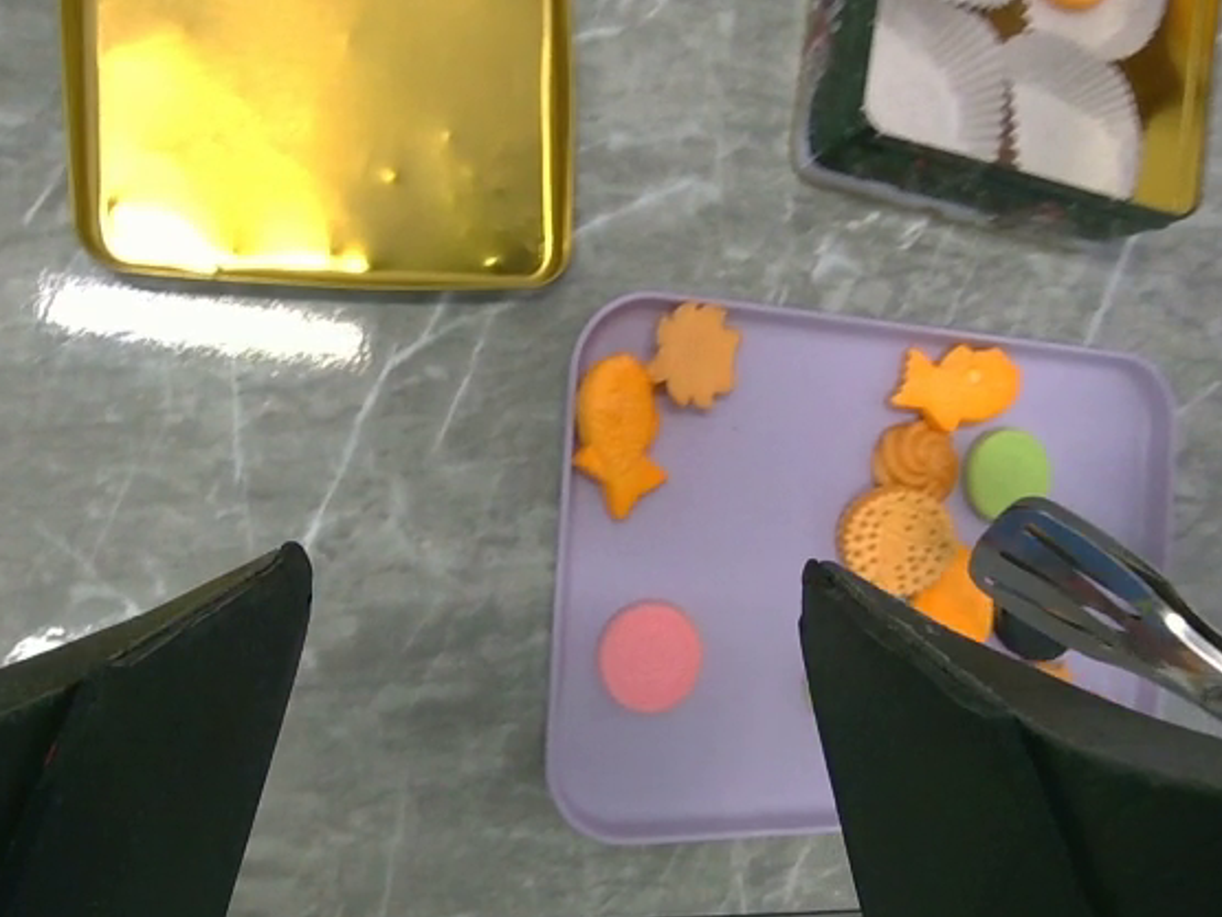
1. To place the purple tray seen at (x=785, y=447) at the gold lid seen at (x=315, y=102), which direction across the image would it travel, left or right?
left
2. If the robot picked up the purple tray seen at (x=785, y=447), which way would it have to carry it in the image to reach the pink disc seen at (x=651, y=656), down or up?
down
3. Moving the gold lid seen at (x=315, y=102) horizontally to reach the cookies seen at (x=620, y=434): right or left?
right
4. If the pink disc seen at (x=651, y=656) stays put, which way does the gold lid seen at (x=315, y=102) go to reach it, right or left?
right
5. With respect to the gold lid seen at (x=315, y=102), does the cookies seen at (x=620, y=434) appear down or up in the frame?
down
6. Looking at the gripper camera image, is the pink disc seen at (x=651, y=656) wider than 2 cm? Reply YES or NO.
YES
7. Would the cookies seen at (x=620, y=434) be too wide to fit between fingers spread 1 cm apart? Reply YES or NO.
YES
